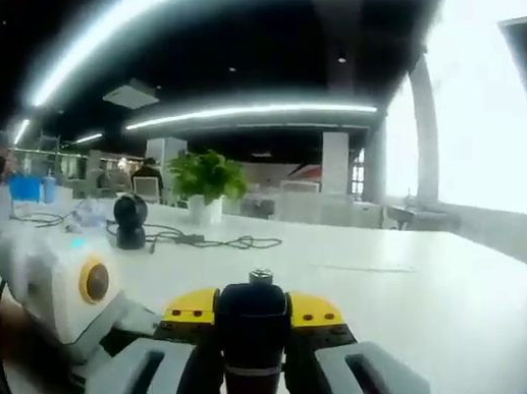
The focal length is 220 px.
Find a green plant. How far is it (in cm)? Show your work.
Location: (206, 174)
Endpoints: (204, 153), (212, 201)
Apparent span = sqrt((212 - 204)^2 + (201 - 153)^2) = 49 px
True span: about 20.3 cm
Depth = focal length * true span / apparent span = 220 * 20.3 / 49 = 91.1 cm
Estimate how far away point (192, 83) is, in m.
3.419
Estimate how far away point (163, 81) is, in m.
3.245
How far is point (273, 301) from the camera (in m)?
0.089
